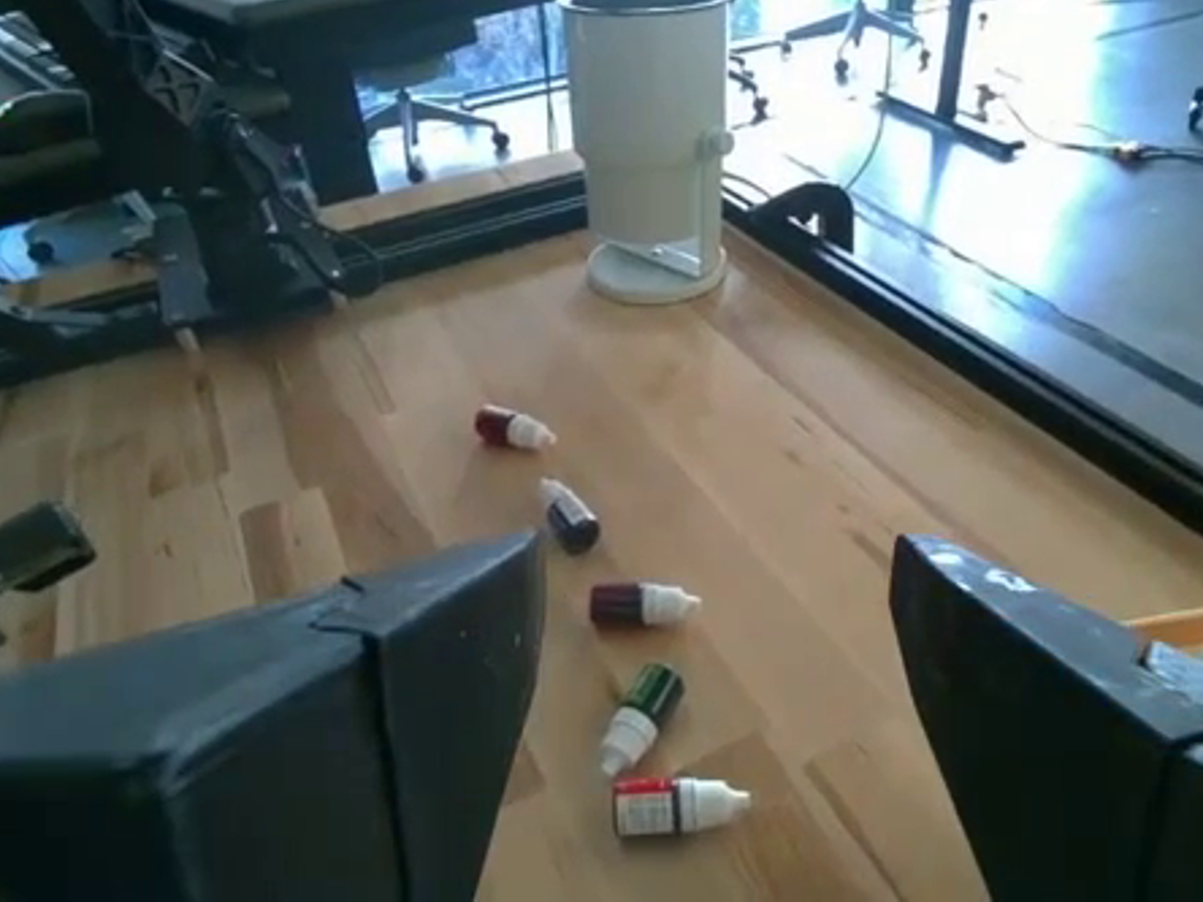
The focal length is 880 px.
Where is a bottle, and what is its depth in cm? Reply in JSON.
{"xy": [665, 805], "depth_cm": 30.5}
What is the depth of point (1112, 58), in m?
3.572
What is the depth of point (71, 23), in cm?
48.4
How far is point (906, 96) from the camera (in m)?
3.387
